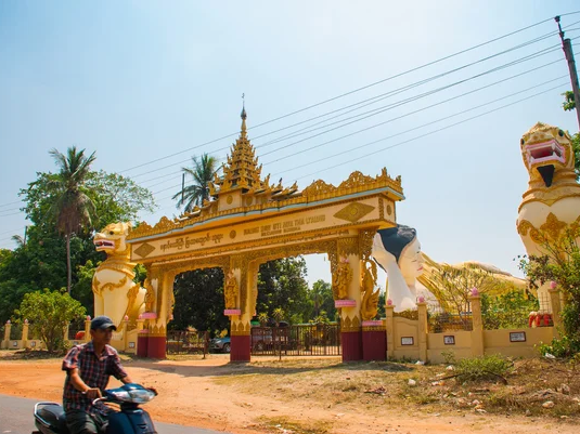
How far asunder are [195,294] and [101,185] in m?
13.3

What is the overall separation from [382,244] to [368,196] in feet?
24.2

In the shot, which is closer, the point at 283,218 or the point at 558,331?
the point at 558,331

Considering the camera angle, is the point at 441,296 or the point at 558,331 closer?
the point at 558,331

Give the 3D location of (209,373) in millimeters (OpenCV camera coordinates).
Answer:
(-2239, 4395, 14319)

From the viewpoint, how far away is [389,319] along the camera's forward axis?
43.1ft

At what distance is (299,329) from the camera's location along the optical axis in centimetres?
2061

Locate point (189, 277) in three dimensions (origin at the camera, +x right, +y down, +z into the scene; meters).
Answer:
(-6.11, 3.69, 31.11)

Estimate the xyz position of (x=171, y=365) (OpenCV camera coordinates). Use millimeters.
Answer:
(-3946, 4966, 17155)

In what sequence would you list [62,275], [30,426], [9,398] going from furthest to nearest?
[62,275], [9,398], [30,426]

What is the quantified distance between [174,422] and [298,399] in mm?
2952

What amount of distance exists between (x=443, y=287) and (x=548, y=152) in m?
9.75

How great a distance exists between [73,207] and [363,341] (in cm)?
2360

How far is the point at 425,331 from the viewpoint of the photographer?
12.6m

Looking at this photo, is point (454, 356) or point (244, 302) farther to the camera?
point (244, 302)

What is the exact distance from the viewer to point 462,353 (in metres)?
12.0

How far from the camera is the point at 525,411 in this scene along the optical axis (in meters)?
7.20

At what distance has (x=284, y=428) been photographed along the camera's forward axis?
700 cm

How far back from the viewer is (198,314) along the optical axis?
101ft

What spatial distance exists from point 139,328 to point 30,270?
52.0ft

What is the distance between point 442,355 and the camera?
12.1 metres

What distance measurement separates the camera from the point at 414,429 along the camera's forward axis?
22.1 ft

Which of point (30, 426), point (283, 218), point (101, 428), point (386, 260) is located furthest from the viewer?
point (386, 260)
